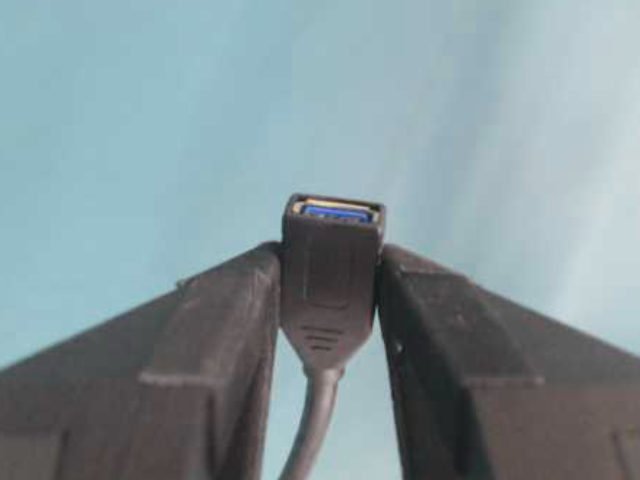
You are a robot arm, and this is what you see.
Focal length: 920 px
Does the point at [130, 102] sit beyond the 260 millimetres mark from the camera?
1: Yes
2: No
-> 1: Yes
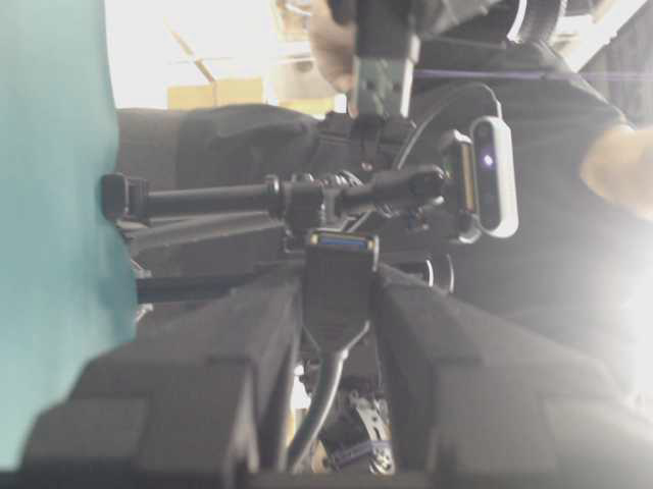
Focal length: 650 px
Does the dark socket at [339, 267] sit beyond the 400 millimetres mark from the camera?
1: Yes
2: No
-> 2: No
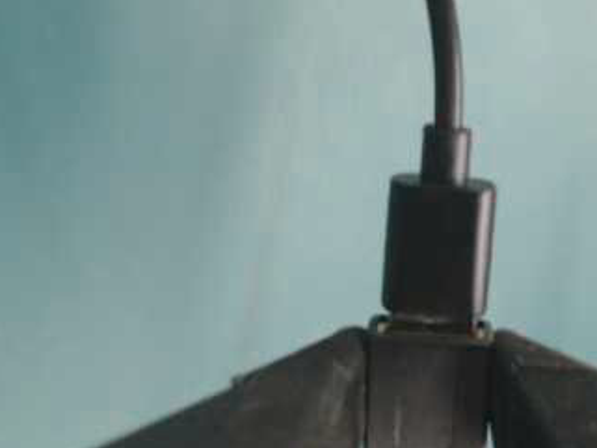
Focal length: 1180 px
Does the point at [499, 298] sit beyond the 600 millimetres mark from the camera?
1: No
2: Yes
-> 1: No
